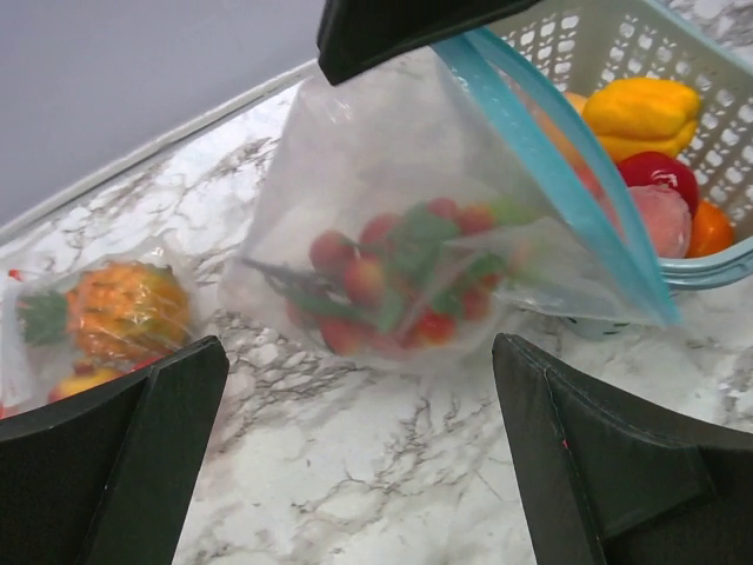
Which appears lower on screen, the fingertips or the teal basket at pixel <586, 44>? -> The fingertips are lower in the frame.
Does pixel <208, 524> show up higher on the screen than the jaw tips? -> No.
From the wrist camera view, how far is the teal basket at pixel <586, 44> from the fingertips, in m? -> About 0.44 meters from the teal basket at pixel <586, 44>.
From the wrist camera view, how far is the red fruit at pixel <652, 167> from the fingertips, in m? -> About 0.32 meters from the red fruit at pixel <652, 167>.
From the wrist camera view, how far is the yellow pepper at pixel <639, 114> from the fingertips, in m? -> About 0.36 meters from the yellow pepper at pixel <639, 114>.
